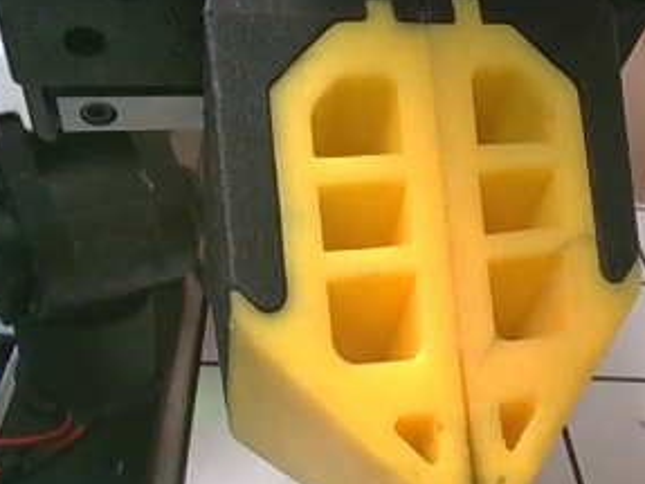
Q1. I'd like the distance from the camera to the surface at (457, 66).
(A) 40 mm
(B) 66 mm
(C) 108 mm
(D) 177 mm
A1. (C) 108 mm

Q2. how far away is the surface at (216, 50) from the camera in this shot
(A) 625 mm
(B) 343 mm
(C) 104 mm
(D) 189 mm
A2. (C) 104 mm

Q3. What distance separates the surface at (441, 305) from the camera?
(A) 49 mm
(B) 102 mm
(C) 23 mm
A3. (B) 102 mm

